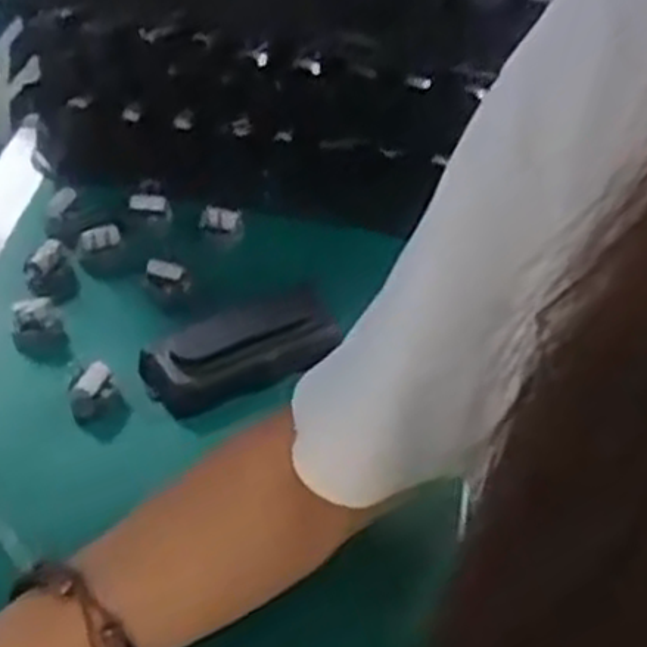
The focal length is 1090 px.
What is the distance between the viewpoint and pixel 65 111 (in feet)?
2.258

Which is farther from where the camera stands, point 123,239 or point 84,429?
point 123,239

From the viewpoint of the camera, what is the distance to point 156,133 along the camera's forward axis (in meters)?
0.690

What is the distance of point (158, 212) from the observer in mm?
690

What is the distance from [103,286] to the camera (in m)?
0.643

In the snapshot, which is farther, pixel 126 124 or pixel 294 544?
pixel 126 124

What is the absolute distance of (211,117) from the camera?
2.235 feet

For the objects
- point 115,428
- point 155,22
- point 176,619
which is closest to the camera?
point 176,619

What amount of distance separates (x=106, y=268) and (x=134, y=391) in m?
0.102

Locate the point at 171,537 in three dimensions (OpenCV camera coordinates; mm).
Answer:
(-62, 88, 444)

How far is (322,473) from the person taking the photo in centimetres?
42.5

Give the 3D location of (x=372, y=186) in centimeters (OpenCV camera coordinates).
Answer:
(3.0, -8.6, 68.5)

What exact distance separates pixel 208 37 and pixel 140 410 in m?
0.221

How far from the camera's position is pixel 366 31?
23.85 inches

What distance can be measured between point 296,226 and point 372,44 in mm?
127

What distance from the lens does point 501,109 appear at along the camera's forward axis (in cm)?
32.9

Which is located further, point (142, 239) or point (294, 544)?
point (142, 239)

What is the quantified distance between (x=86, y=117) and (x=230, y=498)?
0.328 metres

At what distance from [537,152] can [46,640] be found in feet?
0.814

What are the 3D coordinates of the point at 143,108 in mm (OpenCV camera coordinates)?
(-113, -135, 682)

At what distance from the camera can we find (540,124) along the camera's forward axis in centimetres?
30.6

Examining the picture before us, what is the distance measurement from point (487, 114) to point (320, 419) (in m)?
0.140

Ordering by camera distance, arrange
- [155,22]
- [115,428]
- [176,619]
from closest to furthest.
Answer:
[176,619]
[115,428]
[155,22]
